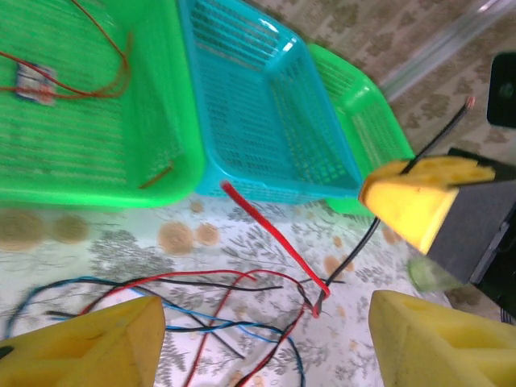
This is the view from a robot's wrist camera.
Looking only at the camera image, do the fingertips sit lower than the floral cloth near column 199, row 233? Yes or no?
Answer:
Yes.
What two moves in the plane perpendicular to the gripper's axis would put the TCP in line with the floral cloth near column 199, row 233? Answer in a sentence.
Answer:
Move the gripper 0.08 m to the left and 0.14 m down.
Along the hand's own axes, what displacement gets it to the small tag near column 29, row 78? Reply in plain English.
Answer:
0.25 m to the left, 0.04 m up and 0.28 m forward to reach the small tag near column 29, row 78.
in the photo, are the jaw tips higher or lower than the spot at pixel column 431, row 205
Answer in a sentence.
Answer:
In the photo, the jaw tips appear lower than the spot at pixel column 431, row 205.
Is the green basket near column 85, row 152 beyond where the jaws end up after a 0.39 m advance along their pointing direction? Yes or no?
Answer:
no
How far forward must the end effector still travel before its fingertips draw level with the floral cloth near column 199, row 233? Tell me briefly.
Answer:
I'd say 0.25 m.
